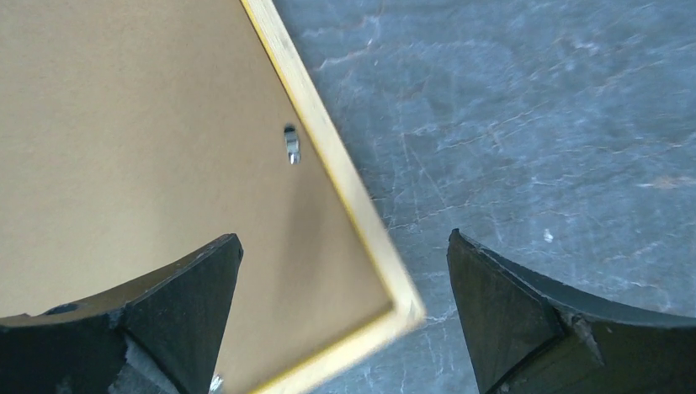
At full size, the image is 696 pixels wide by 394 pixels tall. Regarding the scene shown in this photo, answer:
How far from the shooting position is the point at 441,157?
0.256 m

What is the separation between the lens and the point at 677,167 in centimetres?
29.8

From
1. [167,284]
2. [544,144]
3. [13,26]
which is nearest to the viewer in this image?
[167,284]

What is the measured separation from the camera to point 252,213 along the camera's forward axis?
228 millimetres

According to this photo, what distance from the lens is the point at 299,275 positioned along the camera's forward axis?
0.233 meters

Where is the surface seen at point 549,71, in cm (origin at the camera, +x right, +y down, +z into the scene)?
(15.2, -9.4, 27.4)

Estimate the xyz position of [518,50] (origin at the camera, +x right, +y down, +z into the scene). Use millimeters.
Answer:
(126, -108, 268)

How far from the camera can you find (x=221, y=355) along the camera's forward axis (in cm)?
22.4

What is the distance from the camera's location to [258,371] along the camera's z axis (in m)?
0.228

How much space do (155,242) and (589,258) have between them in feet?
1.019

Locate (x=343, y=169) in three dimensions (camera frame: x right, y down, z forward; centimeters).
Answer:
(-0.3, -1.8, 23.6)

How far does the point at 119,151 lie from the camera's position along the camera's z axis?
0.700ft

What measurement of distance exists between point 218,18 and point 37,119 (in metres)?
0.119

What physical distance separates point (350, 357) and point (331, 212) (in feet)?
0.316

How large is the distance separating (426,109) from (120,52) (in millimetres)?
195

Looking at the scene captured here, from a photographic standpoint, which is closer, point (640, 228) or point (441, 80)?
point (441, 80)

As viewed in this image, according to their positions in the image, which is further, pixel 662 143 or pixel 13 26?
pixel 662 143

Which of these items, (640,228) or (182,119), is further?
(640,228)

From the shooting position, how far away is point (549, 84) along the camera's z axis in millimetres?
274

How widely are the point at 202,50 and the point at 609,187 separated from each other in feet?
1.026

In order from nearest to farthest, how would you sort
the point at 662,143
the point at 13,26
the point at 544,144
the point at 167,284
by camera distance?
the point at 167,284, the point at 13,26, the point at 544,144, the point at 662,143

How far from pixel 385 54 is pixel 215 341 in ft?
0.675

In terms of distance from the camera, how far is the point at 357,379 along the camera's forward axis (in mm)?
243
